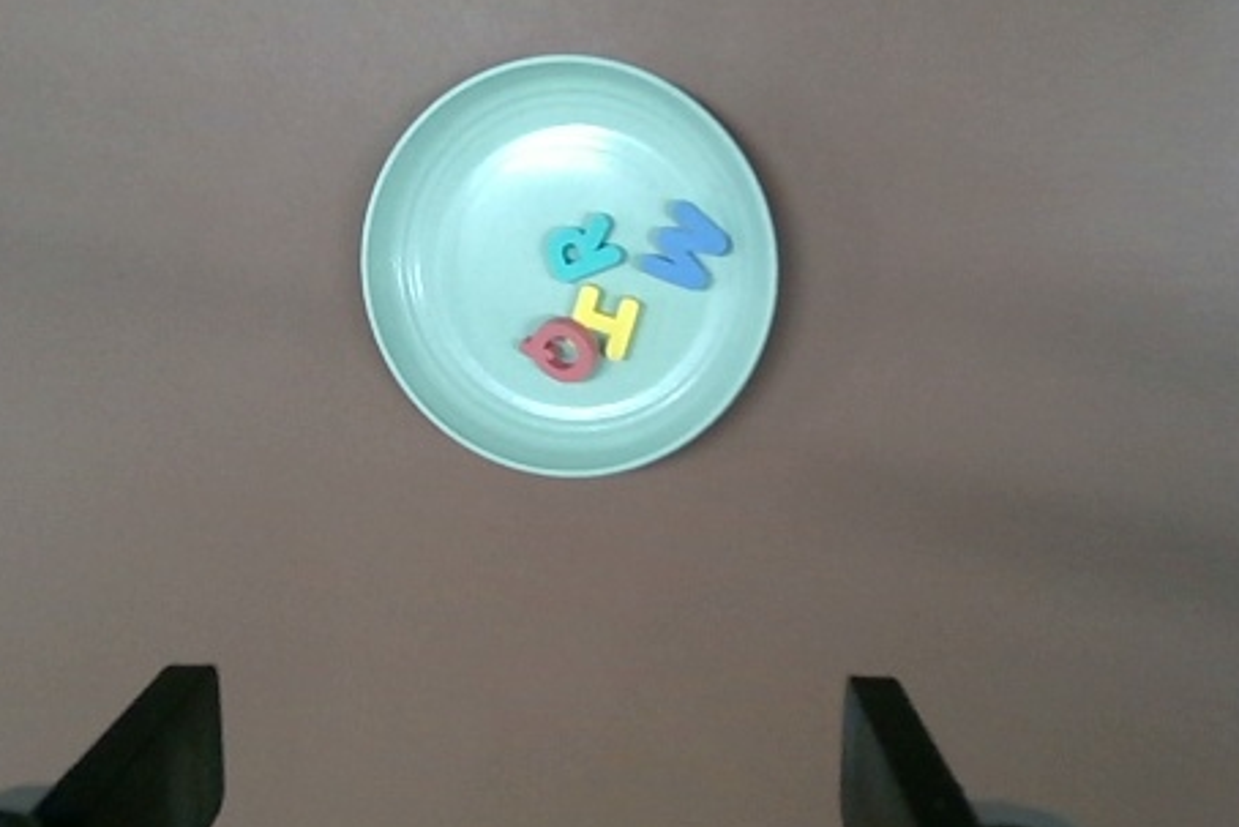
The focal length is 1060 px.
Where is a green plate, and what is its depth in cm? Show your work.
Position in the image: (541, 146)
Edge pixels: (569, 58), (569, 476)
Size in the image = 476 - 58 = 418 px
Actual size ≈ 19.9 cm
Distance from the camera = focal length · actual size / size in the image = 1060 · 19.9 / 418 = 50.5 cm
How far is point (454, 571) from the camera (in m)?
0.560
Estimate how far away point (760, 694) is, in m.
0.543
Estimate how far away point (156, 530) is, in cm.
58.4
